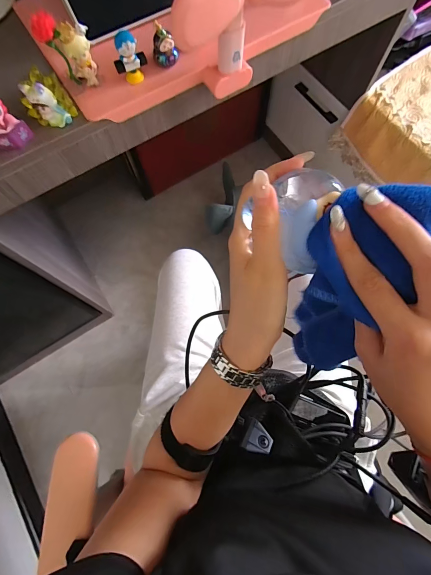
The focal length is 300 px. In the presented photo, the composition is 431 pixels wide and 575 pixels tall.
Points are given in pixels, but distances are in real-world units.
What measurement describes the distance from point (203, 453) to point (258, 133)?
1.252 metres

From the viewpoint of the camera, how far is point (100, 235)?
1195 mm

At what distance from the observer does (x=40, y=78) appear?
40.6 centimetres

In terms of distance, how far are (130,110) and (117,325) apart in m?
0.795

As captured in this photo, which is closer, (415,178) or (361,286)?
(361,286)

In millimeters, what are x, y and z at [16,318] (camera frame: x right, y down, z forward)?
(-712, 110, 1067)

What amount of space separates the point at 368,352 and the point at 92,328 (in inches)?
42.02

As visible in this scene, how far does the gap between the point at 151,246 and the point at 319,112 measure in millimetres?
797

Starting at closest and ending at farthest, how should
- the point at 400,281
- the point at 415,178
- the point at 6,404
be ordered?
the point at 400,281, the point at 415,178, the point at 6,404

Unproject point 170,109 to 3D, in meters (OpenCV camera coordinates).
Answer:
(-0.076, -0.301, 0.505)

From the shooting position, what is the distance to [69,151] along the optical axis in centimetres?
46.8

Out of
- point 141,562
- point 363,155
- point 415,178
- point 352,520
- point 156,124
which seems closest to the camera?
point 141,562

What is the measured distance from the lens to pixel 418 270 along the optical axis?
165 millimetres

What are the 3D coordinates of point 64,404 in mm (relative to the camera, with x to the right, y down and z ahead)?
(-532, 410, 1049)

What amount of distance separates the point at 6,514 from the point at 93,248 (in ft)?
2.814

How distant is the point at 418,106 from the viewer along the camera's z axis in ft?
2.628

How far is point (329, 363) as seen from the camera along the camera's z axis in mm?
278

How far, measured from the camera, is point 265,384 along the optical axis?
381 mm

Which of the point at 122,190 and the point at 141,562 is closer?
the point at 141,562

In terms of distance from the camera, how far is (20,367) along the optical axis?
41.69 inches

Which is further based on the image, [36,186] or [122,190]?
[122,190]

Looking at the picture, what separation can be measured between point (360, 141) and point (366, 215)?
87.5 cm

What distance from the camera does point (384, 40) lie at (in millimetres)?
700
